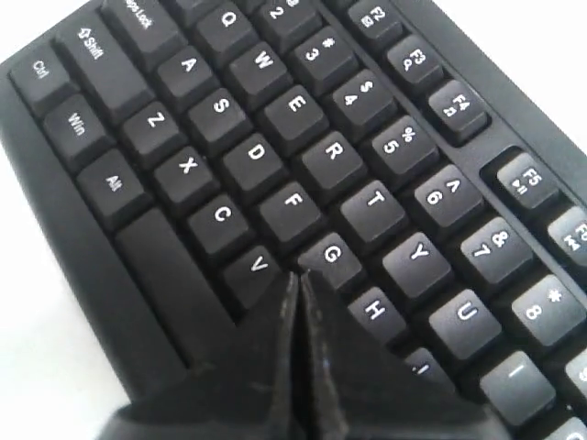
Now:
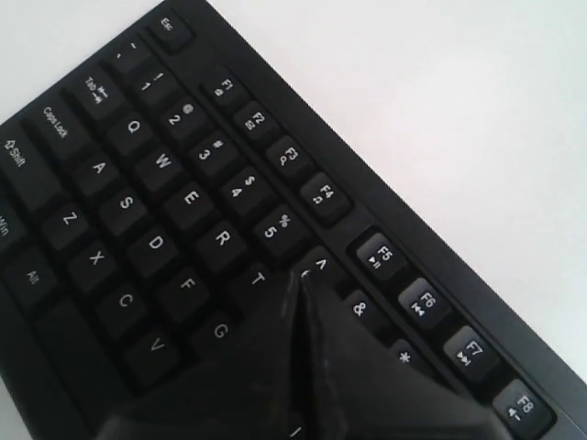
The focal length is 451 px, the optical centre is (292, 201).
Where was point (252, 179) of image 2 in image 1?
[369, 84]
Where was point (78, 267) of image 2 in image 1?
[166, 174]
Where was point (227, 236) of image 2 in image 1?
[338, 149]
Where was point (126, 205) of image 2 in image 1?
[220, 109]
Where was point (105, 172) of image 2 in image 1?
[195, 70]
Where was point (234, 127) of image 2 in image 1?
[348, 24]
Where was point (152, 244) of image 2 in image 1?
[252, 153]
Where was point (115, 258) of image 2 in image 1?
[209, 166]
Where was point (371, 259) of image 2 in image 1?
[516, 183]
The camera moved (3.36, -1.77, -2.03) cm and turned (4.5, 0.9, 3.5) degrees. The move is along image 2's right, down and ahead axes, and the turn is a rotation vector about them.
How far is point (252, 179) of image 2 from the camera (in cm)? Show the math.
In image 1: (369, 84)
Lens distortion: small
Corrected for the turn = (369, 84) rotated by (-4.5, -0.9, -3.5) degrees = (354, 117)
Parallax in x = 354 - 252 = 102 px
Pixels from centre = 354 - 292 = 62 px
Depth = (focal length * move right - pixels from centre * move ahead) / parallax = (451 * 3.36 - 62 * (-2.03)) / 102 = (1515.36 - (-125.86)) / 102 = 1641.22 / 102 = 16.1 cm
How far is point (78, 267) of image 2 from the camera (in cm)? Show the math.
In image 1: (166, 174)
Lens distortion: small
Corrected for the turn = (166, 174) rotated by (-4.5, -0.9, -3.5) degrees = (158, 217)
Parallax in x = 158 - 78 = 80 px
Pixels from centre = 158 - 292 = -134 px
Depth = (focal length * move right - pixels from centre * move ahead) / parallax = (451 * 3.36 - (-134) * (-2.03)) / 80 = (1515.36 - 272.02) / 80 = 1243.34 / 80 = 15.5 cm
